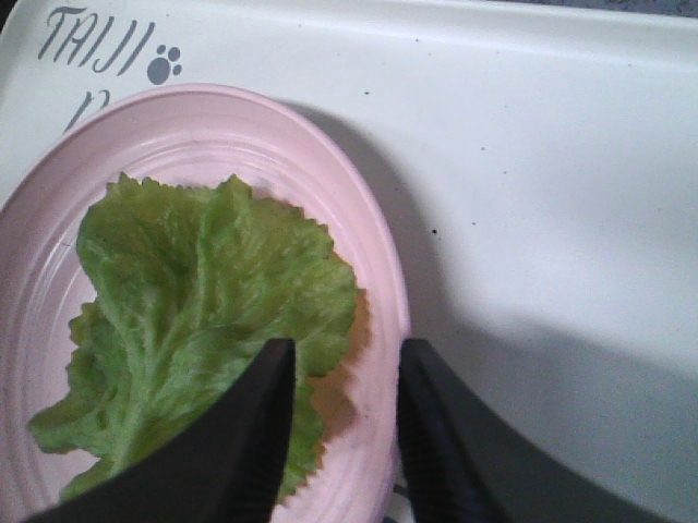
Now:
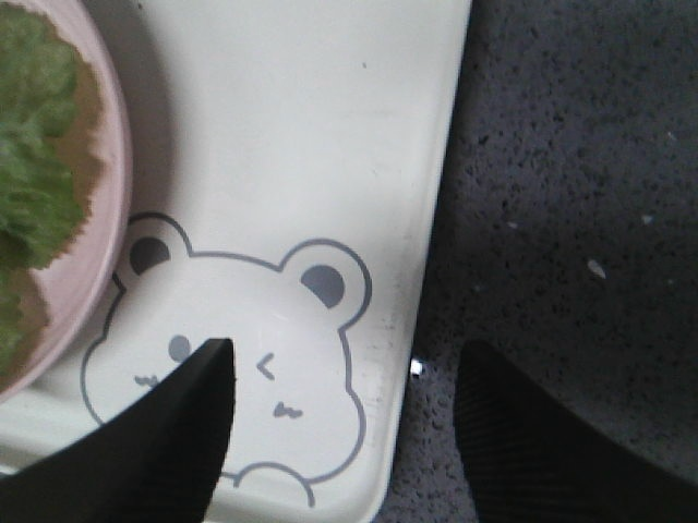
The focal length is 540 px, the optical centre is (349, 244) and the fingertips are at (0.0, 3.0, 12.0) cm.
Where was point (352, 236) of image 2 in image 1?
out of view
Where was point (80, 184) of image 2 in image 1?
[320, 429]
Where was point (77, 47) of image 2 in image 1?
[356, 269]
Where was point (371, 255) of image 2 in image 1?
out of view
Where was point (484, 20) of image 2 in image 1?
out of view
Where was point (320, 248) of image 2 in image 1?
out of view
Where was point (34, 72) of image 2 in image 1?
[306, 286]
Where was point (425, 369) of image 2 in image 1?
out of view
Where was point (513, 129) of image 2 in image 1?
out of view
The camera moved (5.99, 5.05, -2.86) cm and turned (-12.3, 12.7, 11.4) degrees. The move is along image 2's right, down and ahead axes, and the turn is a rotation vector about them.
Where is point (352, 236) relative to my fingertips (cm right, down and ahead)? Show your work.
Same point in image 1: out of view, so can't triangulate
Depth by eye ≈ 19.4 cm
Right of the camera = (x - centre x) · depth / focal length = (352 - 349) · 19.4 / 540 = 0.1 cm
Down from the camera = (y - centre y) · depth / focal length = (236 - 244) · 19.4 / 540 = -0.3 cm
From the fingertips = (right, down, depth) - fingertips = (0.1, -0.3, 19.4) - (0.0, 3.0, 12.0) = (0.1, -3.3, 7.4) cm
Would closing now pinch that exact spot? no
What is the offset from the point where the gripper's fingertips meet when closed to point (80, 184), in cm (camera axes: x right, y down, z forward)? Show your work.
Same point in image 1: (320, 429)
Lens distortion: small
With the camera's turn undone = (320, 429) rotated by (12.3, -12.7, -11.4) degrees = (227, 324)
Shift in x = 227 - 80 = 147 px
Pixels from centre = 227 - 349 = -122 px
Depth = (focal length · move right - pixels from centre · move ahead) / shift = (540 · 5.99 - (-122) · (-2.86)) / 147 = (3234.6 - 348.92) / 147 = 2885.68 / 147 = 19.6 cm
Right of the camera = (x - centre x) · depth / focal length = (80 - 349) · 19.6 / 540 = -9.8 cm
Down from the camera = (y - centre y) · depth / focal length = (184 - 244) · 19.6 / 540 = -2.2 cm
From the fingertips = (right, down, depth) - fingertips = (-9.8, -2.2, 19.6) - (0.0, 3.0, 12.0) = (-9.8, -5.2, 7.6) cm
Would closing now pinch that exact spot? no
